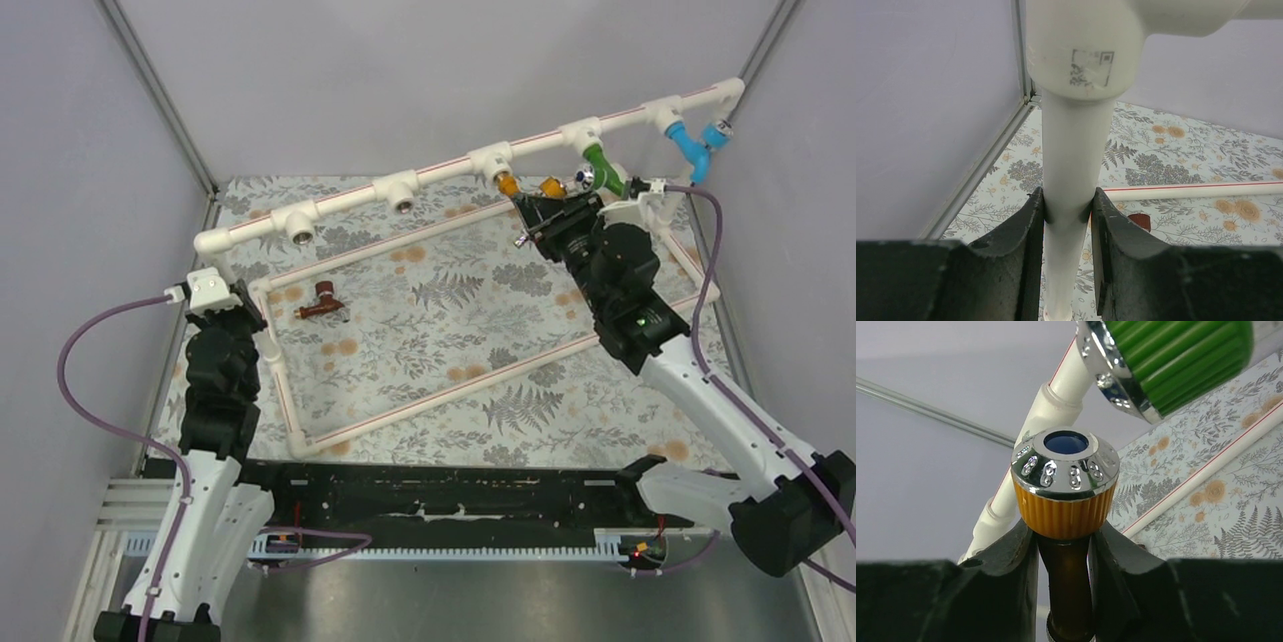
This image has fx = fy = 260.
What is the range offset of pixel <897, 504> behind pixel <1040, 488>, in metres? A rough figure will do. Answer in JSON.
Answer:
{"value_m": 0.68}
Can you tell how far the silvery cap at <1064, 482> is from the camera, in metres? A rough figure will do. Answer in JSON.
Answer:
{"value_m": 0.09}
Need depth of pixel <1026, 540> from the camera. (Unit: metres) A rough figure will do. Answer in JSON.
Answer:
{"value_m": 0.10}
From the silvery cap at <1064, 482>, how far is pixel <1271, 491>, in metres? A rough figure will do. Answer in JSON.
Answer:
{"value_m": 0.44}
